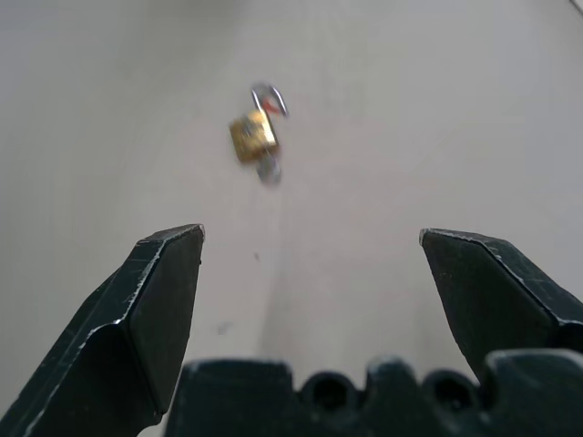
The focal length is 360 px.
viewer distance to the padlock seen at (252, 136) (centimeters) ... 20.4
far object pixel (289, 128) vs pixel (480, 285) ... pixel (289, 128)
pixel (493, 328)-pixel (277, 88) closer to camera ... pixel (493, 328)
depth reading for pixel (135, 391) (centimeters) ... 6.3
